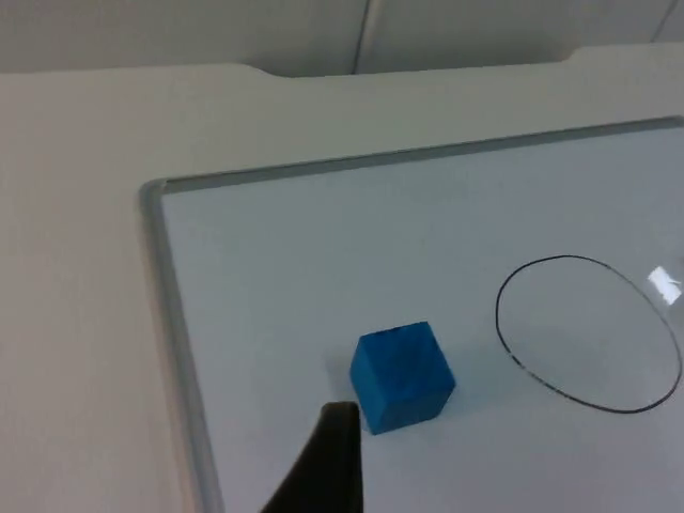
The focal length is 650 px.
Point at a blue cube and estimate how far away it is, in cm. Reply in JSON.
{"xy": [402, 378], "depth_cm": 39.6}
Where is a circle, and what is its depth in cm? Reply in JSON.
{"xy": [616, 305], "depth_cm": 53.6}
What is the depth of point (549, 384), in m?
0.477
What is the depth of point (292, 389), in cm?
44.5
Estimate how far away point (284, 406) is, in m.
0.436
